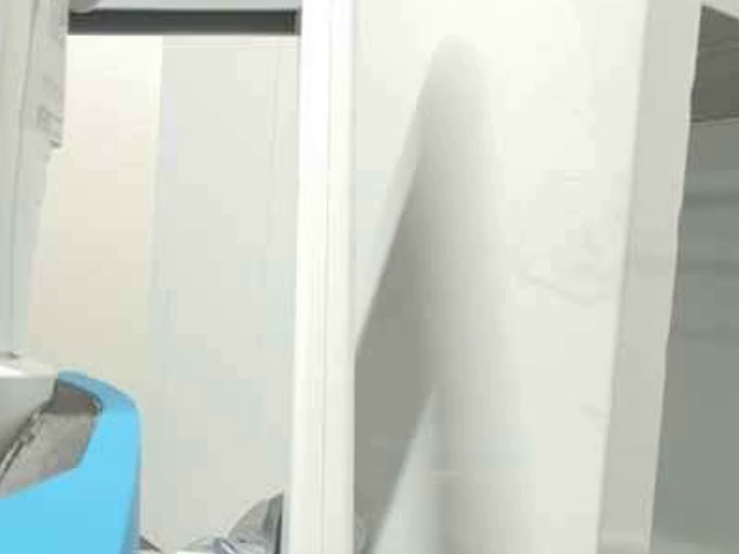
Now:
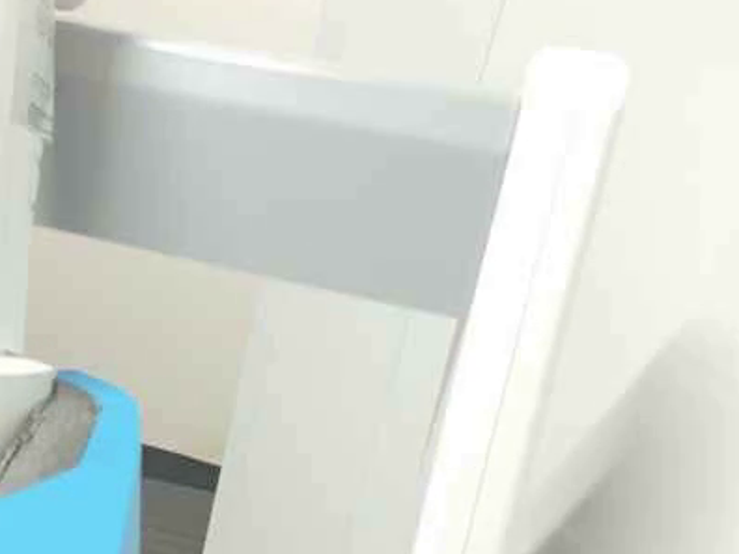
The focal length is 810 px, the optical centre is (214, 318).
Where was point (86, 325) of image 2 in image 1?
out of view
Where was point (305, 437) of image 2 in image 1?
[209, 330]
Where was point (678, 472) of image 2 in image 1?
[453, 142]
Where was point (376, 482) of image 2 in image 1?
[271, 310]
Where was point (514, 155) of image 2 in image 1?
out of view
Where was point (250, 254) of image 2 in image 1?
out of view
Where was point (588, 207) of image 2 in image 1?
out of view
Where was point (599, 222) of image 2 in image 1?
[375, 34]
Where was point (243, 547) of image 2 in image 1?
[172, 466]
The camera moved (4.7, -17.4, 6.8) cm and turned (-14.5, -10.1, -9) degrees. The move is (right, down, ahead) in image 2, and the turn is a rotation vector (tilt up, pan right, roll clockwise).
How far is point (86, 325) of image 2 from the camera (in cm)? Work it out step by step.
Match in image 1: out of view, so can't triangulate
Depth: about 108.0 cm
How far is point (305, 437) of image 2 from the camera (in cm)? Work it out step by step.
Match in image 1: (209, 330)
Lens distortion: small
With the camera's turn undone = (209, 330) rotated by (14.5, 10.1, 9) degrees = (370, 131)
Parallax in y = 131 - 437 = -306 px
Pixels from centre = 131 - 318 = -187 px
Depth = (focal length * move down - pixels from centre * move ahead) / parallax = (810 * (-17.4) - (-187) * 6.8) / (-306) = (-14094 - (-1271.6)) / (-306) = -12822.4 / (-306) = 41.9 cm
